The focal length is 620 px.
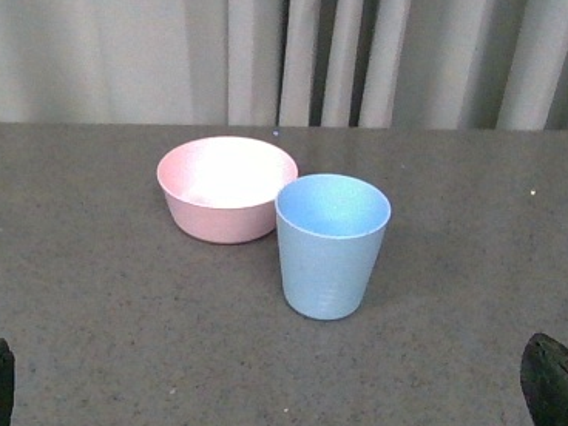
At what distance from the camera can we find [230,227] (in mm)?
491

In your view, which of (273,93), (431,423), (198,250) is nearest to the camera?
(431,423)

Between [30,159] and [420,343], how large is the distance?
1.391ft

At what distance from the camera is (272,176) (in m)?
0.553

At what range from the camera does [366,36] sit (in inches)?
25.89

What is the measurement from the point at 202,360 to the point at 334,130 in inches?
14.50

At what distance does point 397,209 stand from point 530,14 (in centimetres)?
26.9

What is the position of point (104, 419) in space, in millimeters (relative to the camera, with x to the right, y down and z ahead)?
(-107, 123, 354)

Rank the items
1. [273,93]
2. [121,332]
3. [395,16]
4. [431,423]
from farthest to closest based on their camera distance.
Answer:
[273,93] > [395,16] > [121,332] > [431,423]

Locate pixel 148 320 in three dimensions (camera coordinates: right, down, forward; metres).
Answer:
(-0.095, 0.076, 0.426)

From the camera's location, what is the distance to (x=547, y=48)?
0.660 metres

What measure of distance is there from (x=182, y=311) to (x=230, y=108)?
0.310 metres

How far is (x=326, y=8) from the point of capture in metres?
0.631

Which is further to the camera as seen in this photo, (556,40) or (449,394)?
(556,40)

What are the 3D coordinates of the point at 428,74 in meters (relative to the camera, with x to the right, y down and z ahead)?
(0.156, -0.151, 0.694)

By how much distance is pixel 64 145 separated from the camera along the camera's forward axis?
640 mm

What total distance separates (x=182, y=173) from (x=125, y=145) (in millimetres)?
127

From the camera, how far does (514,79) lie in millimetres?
701

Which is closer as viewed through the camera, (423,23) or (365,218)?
(365,218)

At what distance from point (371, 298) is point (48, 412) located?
23.7 centimetres

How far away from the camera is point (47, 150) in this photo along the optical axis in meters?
0.629

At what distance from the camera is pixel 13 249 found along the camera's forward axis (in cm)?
48.6

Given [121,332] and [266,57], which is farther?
[266,57]
